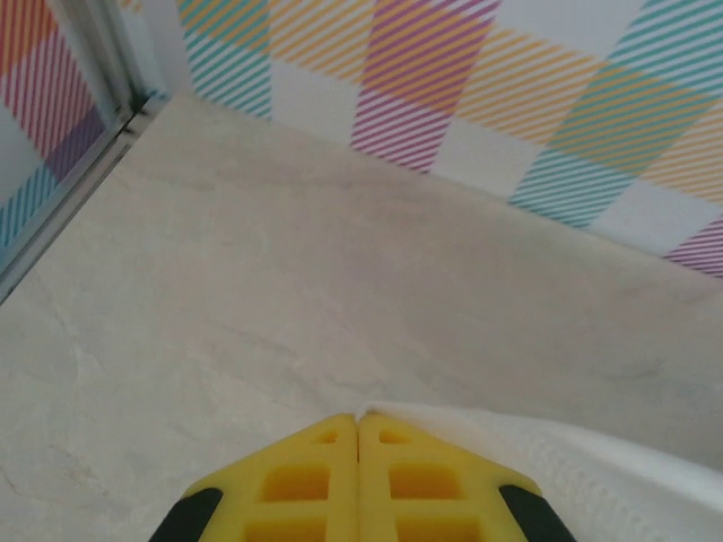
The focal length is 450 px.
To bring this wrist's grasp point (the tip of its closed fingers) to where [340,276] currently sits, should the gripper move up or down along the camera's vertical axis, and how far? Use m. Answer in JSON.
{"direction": "up", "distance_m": 0.032}

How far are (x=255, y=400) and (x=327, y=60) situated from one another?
0.293 m

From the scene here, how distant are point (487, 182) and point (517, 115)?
83 millimetres

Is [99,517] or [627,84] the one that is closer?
[99,517]

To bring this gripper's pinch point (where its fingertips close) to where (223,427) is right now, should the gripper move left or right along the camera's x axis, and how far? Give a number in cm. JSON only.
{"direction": "left", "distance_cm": 9.7}

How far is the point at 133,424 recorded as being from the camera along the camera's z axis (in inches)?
12.39

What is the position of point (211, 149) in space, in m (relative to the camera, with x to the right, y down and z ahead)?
(-0.142, -0.122, 0.440)

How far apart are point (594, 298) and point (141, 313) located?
1.328 feet

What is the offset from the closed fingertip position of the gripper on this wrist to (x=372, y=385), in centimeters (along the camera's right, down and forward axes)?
(1.3, 5.5, 25.9)

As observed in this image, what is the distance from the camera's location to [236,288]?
374mm

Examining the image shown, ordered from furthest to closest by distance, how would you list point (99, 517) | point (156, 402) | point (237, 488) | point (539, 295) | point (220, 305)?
1. point (539, 295)
2. point (220, 305)
3. point (156, 402)
4. point (99, 517)
5. point (237, 488)

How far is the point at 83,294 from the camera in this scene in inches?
13.93

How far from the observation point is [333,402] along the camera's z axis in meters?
0.342

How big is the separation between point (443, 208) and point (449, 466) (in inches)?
15.55

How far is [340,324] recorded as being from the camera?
37.2 centimetres

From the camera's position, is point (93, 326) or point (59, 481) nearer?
point (59, 481)

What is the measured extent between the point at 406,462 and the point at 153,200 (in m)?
0.396

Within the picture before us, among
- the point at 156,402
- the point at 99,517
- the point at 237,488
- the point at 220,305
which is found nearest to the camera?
the point at 237,488

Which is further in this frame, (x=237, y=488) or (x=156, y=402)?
(x=156, y=402)

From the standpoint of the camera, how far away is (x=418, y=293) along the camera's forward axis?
15.62 inches

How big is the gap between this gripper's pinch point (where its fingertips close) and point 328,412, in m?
0.256

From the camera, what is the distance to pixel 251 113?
46.8 cm

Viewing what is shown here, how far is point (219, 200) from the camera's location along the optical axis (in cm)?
41.4

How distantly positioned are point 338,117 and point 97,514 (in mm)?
378

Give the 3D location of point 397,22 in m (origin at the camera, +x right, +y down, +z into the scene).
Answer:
(0.033, -0.195, 0.342)

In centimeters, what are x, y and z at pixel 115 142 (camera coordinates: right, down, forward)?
(-24.8, -13.4, 45.6)

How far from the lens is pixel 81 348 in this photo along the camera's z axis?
0.334m
